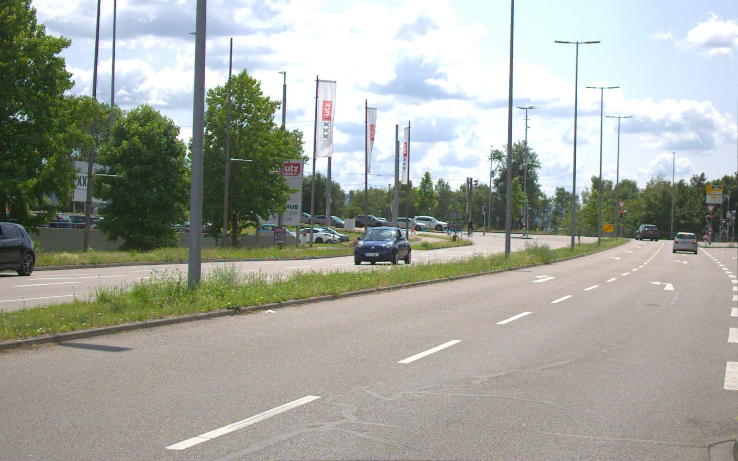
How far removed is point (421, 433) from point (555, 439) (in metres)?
1.05

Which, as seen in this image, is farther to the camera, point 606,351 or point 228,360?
point 606,351

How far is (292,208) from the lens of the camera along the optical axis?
75.5 meters

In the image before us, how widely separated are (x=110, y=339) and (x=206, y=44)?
650 centimetres

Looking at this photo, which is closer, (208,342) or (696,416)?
(696,416)

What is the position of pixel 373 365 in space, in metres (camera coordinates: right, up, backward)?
(0.07, -1.46, -13.89)

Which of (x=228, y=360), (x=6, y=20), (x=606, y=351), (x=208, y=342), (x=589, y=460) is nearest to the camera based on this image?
(x=589, y=460)

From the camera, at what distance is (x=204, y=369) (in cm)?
1279

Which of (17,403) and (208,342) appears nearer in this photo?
(17,403)

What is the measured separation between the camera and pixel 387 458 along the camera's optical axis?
8.88 metres

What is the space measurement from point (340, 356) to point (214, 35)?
7366 millimetres

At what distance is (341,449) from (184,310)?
9.05 m

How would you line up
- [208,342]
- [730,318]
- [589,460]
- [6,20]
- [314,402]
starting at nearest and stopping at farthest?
1. [589,460]
2. [314,402]
3. [208,342]
4. [730,318]
5. [6,20]

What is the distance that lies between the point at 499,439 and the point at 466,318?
1089 centimetres

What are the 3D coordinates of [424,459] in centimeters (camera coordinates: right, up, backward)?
(38, -152, -862)

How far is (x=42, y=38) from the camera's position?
4797 cm

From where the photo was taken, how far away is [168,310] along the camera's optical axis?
17.4 meters

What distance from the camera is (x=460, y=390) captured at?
12386 millimetres

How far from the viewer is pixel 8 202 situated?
1893 inches

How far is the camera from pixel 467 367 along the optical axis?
561 inches

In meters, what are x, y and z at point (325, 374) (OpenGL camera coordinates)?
(-0.41, -1.45, -12.97)

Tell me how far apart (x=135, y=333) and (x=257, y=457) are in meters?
7.48

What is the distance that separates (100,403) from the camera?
1033cm
